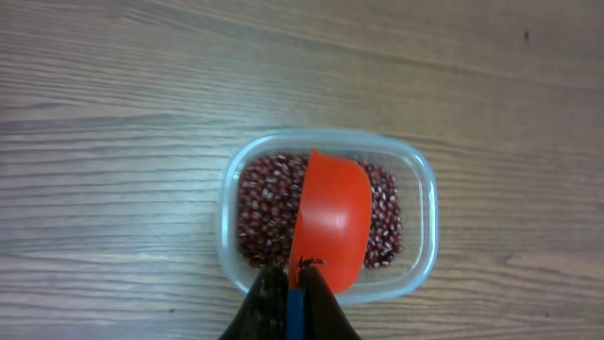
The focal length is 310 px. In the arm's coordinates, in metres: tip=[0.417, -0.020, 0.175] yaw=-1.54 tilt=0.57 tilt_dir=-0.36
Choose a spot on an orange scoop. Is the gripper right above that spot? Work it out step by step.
Orange scoop: pixel (334, 212)
Spot straight below the gripper: (255, 232)
Offset right in the image ~ 0.019 m
Offset up in the image ~ 0.019 m
Image right, in the arm's axes = (cos(yaw), sin(yaw)) = (cos(-1.54), sin(-1.54)) = (0.031, -1.000)
Image up, in the arm's axes = (-sin(yaw), cos(yaw)) = (1.000, 0.031)
Move = offset right * image right + offset up * image up = 0.019 * (0.031, -1.000) + 0.019 * (1.000, 0.031) = (0.020, -0.018) m
Goal = tip + move = (0.417, -0.020) + (0.020, -0.018) = (0.437, -0.038) m
Distance to move = sqrt(0.020**2 + (-0.018)**2) = 0.027 m
Lined up (within 0.02 m)? 0.027 >= 0.02, so no
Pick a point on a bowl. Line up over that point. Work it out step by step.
Bowl: pixel (389, 282)
Spot straight below the gripper: (255, 232)
Offset right in the image ~ 0.094 m
Offset up in the image ~ -0.035 m
Image right, in the arm's axes = (cos(yaw), sin(yaw)) = (cos(-1.54), sin(-1.54)) = (0.031, -1.000)
Image up, in the arm's axes = (-sin(yaw), cos(yaw)) = (1.000, 0.031)
Move = offset right * image right + offset up * image up = 0.094 * (0.031, -1.000) + (-0.035) * (1.000, 0.031) = (-0.032, -0.095) m
Goal = tip + move = (0.417, -0.020) + (-0.032, -0.095) = (0.385, -0.115) m
Distance to move = sqrt((-0.032)**2 + (-0.095)**2) = 0.100 m
Lined up before the move (within 0.02 m)? 0.100 >= 0.02, so no
